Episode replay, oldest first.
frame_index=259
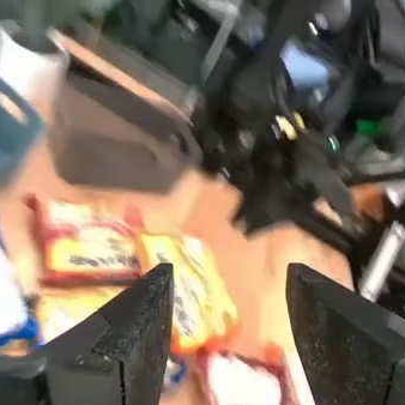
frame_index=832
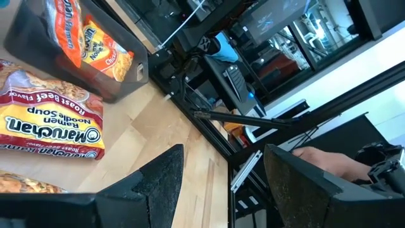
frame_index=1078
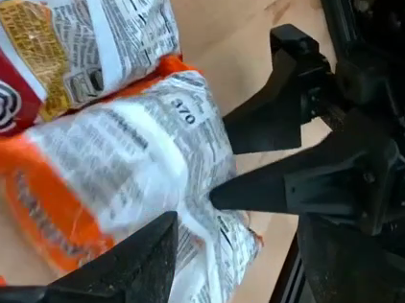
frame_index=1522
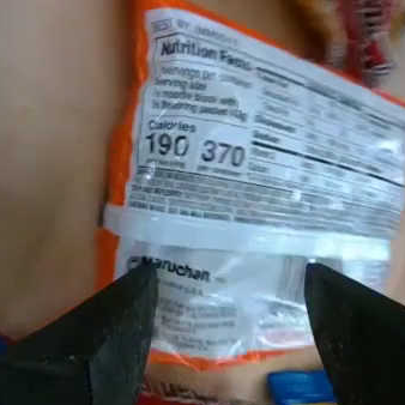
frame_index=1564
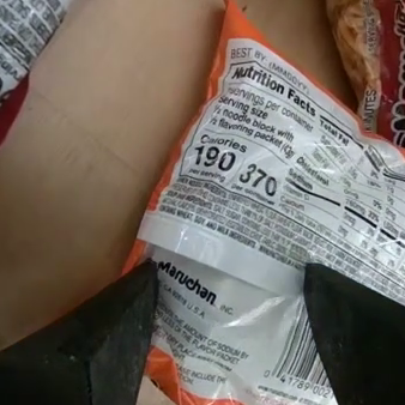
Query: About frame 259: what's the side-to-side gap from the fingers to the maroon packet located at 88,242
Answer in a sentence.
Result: I need to move sideways to line up with the maroon packet located at 88,242, and the move is 4.7 inches left.
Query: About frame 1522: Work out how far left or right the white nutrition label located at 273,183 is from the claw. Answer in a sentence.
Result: The horizontal offset in the image from the tool tip to the white nutrition label located at 273,183 is 0.5 inches right.
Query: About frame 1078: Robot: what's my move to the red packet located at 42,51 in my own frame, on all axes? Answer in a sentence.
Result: To bring the fingertips to the red packet located at 42,51, the gripper must move 2.4 inches left, 2.2 inches up and 0.2 inches forward.
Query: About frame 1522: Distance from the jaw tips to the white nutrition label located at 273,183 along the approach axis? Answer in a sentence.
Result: The remaining forward travel before the fingers are even with the white nutrition label located at 273,183 is 0.6 inches.
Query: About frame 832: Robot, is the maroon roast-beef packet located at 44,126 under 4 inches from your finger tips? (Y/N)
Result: N
